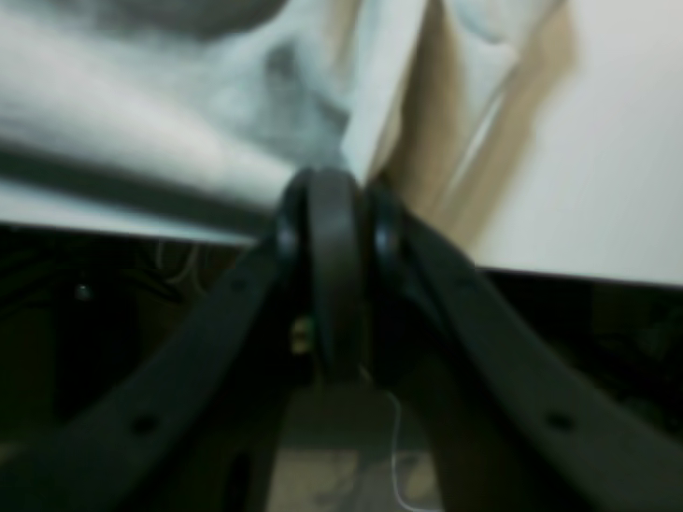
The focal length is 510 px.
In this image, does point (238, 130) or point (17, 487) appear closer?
point (17, 487)

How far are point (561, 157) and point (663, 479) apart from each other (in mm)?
105

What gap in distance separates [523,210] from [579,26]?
0.164 feet

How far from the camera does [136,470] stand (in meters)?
0.05

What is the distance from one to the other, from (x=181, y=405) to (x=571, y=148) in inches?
4.77

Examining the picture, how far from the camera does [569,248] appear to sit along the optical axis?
0.469ft

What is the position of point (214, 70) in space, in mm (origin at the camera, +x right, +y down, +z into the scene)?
(-30, -44, 123)

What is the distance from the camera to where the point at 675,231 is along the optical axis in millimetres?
148

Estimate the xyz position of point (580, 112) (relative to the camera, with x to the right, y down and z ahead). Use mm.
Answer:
(65, -39, 136)

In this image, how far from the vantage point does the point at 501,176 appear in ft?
0.44

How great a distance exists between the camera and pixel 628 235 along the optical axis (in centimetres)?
14.6

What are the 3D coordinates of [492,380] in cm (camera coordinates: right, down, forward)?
(1.9, 1.5, 6.3)

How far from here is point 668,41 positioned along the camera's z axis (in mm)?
137

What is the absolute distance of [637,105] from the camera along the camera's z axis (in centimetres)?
13.9

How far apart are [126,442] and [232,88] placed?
0.295 feet

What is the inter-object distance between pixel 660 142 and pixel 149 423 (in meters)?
0.15

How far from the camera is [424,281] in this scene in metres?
0.09

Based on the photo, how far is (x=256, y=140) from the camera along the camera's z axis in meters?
0.12

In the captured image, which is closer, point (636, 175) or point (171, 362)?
point (171, 362)

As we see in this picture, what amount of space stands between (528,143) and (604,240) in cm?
3.8
